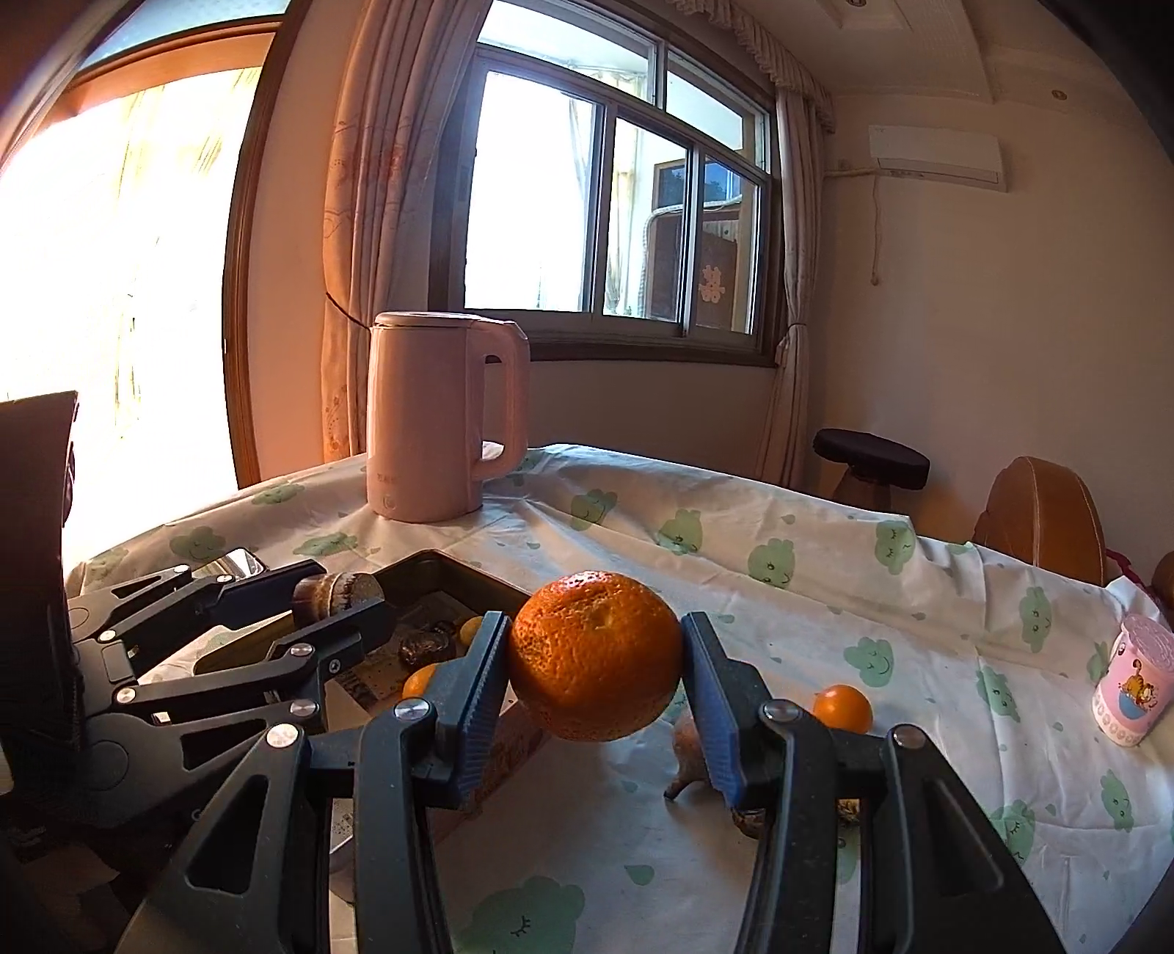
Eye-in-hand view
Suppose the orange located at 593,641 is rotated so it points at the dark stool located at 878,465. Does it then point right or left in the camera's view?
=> right
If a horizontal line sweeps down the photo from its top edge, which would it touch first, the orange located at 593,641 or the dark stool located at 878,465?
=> the dark stool
